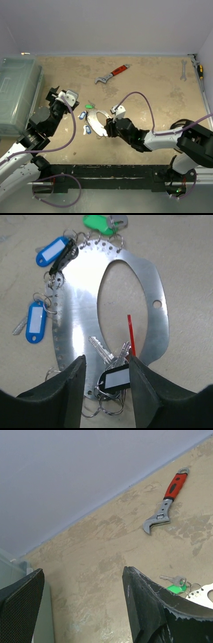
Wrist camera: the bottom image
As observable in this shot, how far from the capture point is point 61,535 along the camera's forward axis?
0.670 metres

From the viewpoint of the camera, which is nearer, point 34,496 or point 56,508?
point 34,496

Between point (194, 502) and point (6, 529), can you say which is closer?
point (194, 502)

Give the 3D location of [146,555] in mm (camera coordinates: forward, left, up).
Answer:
(465, -97, -47)

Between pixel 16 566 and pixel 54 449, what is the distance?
344mm

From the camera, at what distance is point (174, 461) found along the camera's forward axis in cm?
64.6

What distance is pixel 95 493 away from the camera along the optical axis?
0.669 meters

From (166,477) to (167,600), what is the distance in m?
0.592

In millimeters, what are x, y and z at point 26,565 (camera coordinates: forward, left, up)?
(460, 198, -72)

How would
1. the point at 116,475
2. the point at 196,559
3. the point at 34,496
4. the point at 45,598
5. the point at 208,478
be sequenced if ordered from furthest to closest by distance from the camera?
the point at 116,475 > the point at 34,496 > the point at 208,478 > the point at 45,598 > the point at 196,559

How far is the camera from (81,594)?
1.575ft

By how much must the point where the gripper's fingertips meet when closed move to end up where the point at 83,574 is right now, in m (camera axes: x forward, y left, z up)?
(0.366, 0.046, -0.078)

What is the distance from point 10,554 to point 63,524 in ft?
0.910

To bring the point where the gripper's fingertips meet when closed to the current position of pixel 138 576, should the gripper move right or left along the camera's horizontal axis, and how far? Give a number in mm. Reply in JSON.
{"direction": "right", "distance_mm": 36}

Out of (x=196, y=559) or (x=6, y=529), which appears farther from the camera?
(x=6, y=529)

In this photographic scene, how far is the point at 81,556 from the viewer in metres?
0.562

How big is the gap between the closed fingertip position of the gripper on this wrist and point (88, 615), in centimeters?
32.8

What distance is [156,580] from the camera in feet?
1.370

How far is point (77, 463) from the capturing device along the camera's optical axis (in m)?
0.588

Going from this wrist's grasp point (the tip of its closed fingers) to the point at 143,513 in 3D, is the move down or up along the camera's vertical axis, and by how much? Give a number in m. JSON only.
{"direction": "up", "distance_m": 0.093}

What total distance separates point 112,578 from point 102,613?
0.281ft

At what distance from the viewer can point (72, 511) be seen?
26.89 inches

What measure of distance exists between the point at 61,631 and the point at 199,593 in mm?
310

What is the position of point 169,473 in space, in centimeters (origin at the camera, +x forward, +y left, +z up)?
(61.7, -20.0, 20.1)

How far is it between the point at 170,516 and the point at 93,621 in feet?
1.061

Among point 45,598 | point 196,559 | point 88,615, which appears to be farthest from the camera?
point 45,598

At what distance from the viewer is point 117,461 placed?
623mm
